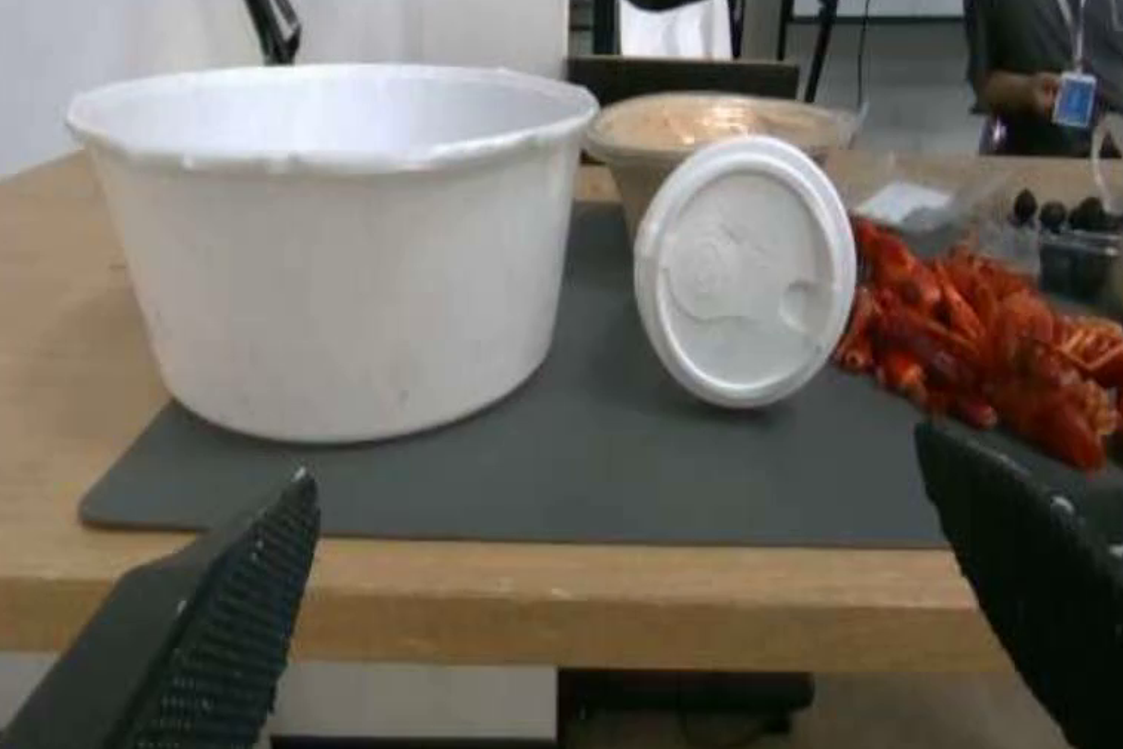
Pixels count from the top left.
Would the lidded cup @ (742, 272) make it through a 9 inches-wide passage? yep
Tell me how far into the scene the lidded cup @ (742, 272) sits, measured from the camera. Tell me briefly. Looking through the camera, the lidded cup @ (742, 272) is about 11.8 inches away.
